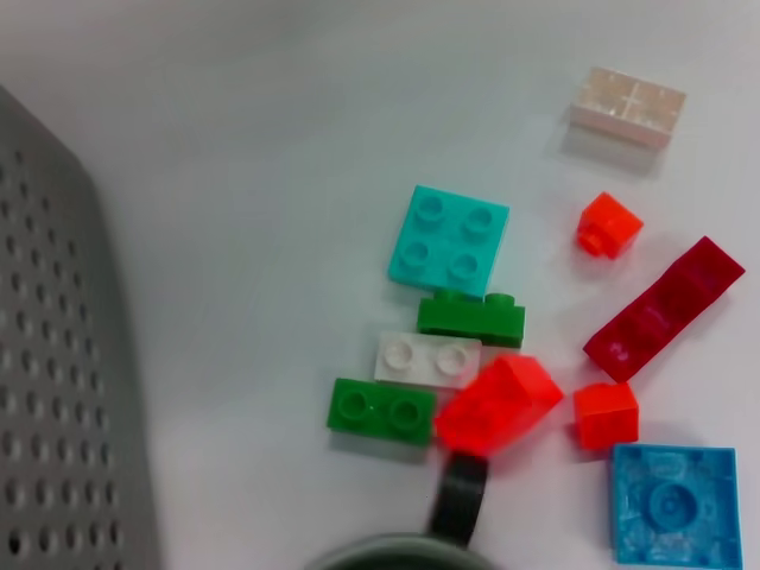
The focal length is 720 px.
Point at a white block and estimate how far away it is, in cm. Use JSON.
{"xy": [429, 361], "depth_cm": 21.4}
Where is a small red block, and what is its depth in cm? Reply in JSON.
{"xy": [606, 409], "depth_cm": 20.0}
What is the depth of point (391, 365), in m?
0.21
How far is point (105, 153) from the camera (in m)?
0.26
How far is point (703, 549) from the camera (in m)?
0.19
